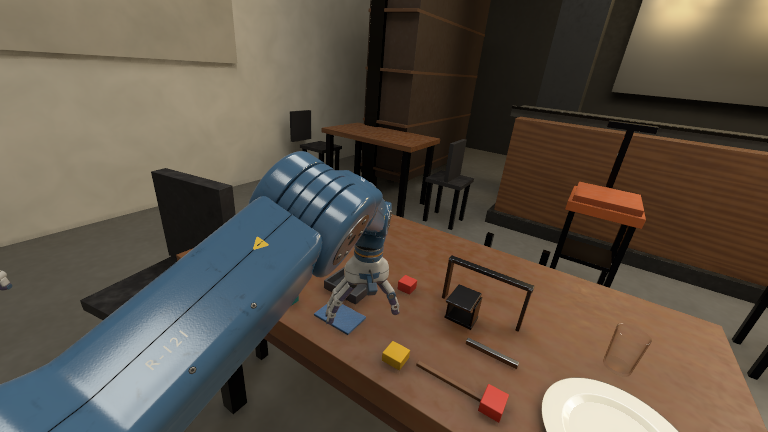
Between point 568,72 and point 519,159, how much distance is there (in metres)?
1.271

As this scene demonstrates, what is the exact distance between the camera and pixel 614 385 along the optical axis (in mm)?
775

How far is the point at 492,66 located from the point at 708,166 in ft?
14.535

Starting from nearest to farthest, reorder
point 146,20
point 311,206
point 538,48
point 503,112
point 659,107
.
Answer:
point 311,206 → point 146,20 → point 659,107 → point 538,48 → point 503,112

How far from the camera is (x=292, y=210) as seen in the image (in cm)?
28.2

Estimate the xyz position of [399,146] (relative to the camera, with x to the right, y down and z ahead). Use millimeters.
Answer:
(144, -646, 3082)

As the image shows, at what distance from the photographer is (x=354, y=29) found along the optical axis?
186.02 inches

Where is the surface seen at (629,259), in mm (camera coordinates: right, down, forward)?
(2119, 375, 2863)

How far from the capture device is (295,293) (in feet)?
0.931

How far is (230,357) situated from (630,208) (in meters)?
2.263

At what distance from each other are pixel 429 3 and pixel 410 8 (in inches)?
10.06

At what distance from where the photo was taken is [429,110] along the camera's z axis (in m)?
3.998

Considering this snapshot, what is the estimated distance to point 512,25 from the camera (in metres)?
5.784

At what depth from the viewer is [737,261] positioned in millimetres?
2533

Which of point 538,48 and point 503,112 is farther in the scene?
point 503,112

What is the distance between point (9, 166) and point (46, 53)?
0.824 meters

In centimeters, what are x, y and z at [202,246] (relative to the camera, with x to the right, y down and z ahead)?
(-13.4, 2.2, 24.4)

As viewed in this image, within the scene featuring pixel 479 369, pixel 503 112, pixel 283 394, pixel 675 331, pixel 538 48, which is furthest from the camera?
pixel 503 112

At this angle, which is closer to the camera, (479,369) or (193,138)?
(479,369)

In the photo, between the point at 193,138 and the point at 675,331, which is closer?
the point at 675,331

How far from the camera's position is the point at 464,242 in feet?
4.486

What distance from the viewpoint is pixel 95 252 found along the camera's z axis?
2.415m

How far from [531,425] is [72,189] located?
11.283 feet
